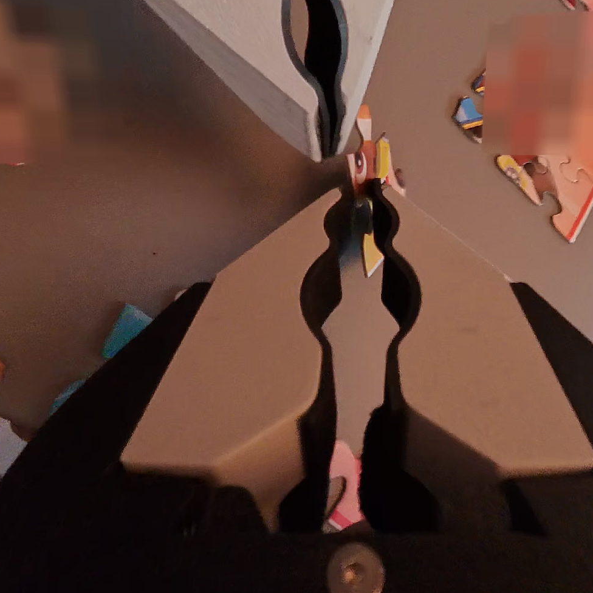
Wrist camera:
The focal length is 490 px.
what is distance of the spot at pixel (5, 295) to the camera 13.9 cm
Do you think the spot at pixel (369, 213) or the spot at pixel (442, 383) is closer to the camera? the spot at pixel (442, 383)
Straight-line distance, the spot at pixel (271, 184) to the spot at pixel (196, 126)? 2.9 cm
What is the depth value of the spot at pixel (271, 184)? 16.1 cm
